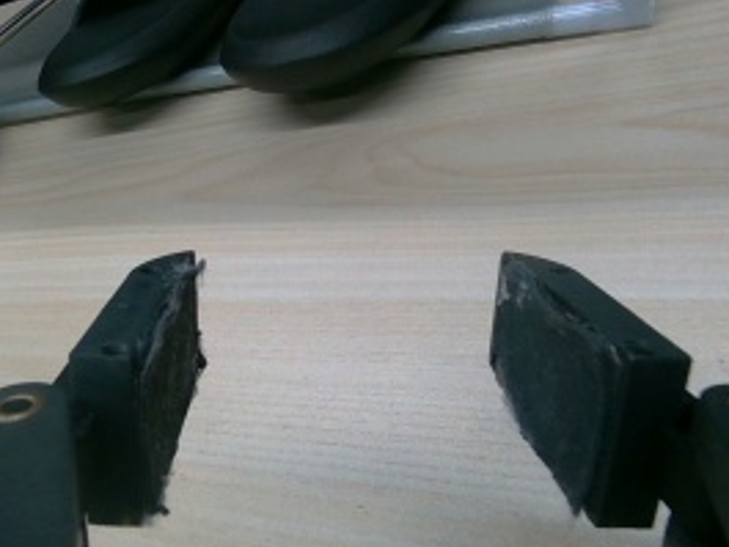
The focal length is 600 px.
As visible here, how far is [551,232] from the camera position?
170 mm

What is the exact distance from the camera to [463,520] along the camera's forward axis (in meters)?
0.12

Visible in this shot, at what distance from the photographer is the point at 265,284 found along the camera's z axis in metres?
0.19

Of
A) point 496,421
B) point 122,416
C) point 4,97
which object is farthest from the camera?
point 4,97

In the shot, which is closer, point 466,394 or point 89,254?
point 466,394

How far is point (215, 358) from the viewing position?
17.1cm

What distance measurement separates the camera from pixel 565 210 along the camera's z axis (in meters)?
0.17

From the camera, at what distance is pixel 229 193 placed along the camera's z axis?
0.740 feet

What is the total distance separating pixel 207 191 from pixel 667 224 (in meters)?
0.16

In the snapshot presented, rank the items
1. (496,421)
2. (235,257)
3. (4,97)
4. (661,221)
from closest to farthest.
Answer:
(496,421)
(661,221)
(235,257)
(4,97)

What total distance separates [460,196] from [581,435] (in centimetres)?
12.0

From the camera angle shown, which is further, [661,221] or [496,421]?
[661,221]

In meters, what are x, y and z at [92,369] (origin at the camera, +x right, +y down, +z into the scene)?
(-0.032, 0.011, 0.068)

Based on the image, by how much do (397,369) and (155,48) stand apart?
7.86 inches

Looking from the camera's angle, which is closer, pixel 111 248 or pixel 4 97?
pixel 111 248

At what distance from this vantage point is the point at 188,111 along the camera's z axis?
283mm

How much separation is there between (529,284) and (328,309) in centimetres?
8.9

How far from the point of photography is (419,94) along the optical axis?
234 mm

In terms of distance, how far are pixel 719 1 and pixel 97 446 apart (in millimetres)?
248

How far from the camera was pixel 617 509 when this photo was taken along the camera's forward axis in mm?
76

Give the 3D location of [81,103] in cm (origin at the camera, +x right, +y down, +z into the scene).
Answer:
(-13.5, -8.1, 26.8)

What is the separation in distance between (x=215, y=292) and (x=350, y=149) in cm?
7.5

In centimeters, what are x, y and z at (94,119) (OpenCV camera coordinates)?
(-14.7, -8.4, 30.8)
